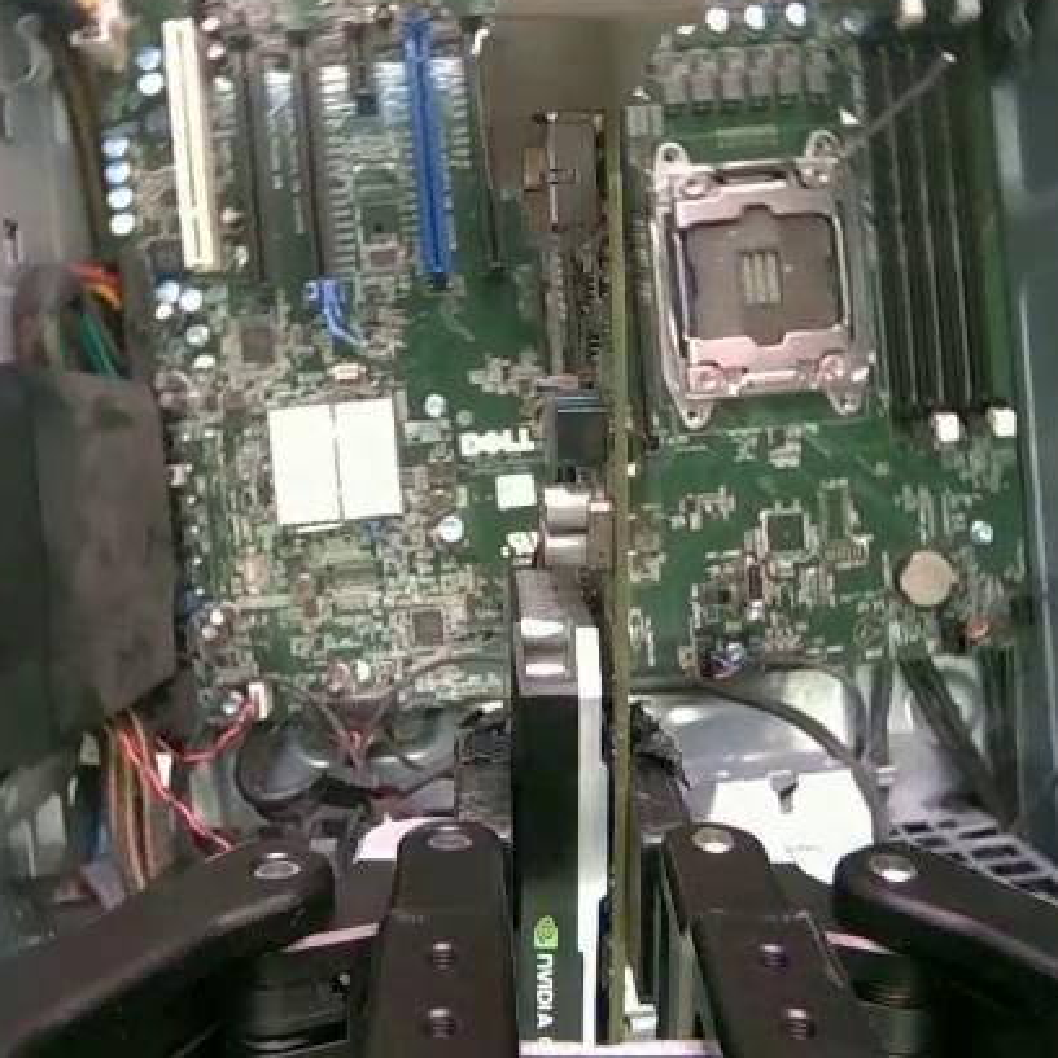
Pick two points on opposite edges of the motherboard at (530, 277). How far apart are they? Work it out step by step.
Real size ≈ 30.6 cm
Opposite edges: (153, 321), (998, 224)
Size in pixels = sqrt((998 - 153)^2 + (321 - 224)^2) = 851 px
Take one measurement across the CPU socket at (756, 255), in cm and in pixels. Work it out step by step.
Real size ≈ 8.3 cm
Opposite edges: (749, 165), (769, 395)
Size in pixels = sqrt((769 - 749)^2 + (395 - 165)^2) = 231 px
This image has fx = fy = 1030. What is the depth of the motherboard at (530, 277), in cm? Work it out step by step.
Depth = focal length * real size / size in pixels = 1030 * 30.6 / 851 = 37.0 cm
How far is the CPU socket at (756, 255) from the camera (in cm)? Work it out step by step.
Depth = focal length * real size / size in pixels = 1030 * 8.3 / 231 = 37.0 cm
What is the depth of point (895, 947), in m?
0.094
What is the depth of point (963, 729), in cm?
38.3
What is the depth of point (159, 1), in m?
0.363
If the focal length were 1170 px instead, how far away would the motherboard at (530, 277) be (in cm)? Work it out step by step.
Depth = focal length * real size / size in pixels = 1170 * 30.6 / 851 = 42.1 cm
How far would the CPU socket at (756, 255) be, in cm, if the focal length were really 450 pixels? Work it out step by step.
Depth = focal length * real size / size in pixels = 450 * 8.3 / 231 = 16.2 cm
